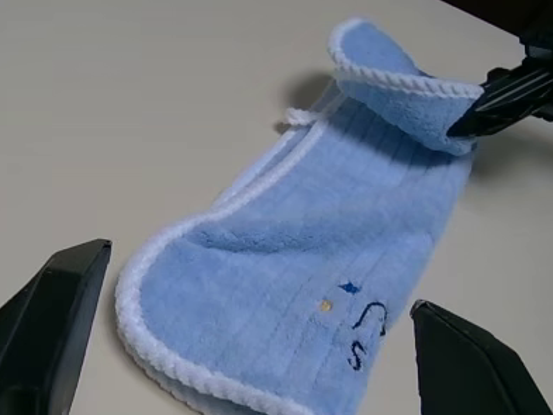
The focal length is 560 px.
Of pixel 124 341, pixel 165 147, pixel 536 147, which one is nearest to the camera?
pixel 124 341

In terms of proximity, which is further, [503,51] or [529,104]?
[503,51]

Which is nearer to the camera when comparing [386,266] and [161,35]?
[386,266]

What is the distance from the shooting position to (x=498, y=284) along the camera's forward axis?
0.292m

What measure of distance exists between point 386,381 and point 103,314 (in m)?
0.118

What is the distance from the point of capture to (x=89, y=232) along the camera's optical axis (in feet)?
0.787

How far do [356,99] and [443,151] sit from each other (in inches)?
2.51

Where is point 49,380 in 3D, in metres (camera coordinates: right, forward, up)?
(-0.032, 0.074, -0.024)

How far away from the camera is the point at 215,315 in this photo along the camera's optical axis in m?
0.214

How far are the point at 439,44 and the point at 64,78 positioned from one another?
1.126 ft

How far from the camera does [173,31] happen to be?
0.403 meters

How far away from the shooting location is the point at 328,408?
19.1 centimetres

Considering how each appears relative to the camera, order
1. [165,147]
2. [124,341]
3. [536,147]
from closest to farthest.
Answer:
[124,341]
[165,147]
[536,147]

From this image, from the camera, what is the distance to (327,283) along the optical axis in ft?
0.803

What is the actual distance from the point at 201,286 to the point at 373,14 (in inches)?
15.59

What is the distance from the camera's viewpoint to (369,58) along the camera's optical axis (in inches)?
15.06

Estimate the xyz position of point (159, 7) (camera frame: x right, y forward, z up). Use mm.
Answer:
(-88, 424, 149)

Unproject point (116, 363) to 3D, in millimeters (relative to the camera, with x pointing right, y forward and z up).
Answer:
(-60, 199, -58)

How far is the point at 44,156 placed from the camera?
26.7cm

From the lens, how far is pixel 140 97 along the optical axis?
330 millimetres

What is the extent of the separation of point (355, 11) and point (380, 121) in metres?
0.199

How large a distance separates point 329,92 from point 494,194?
12.8 cm

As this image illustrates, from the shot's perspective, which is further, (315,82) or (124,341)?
(315,82)
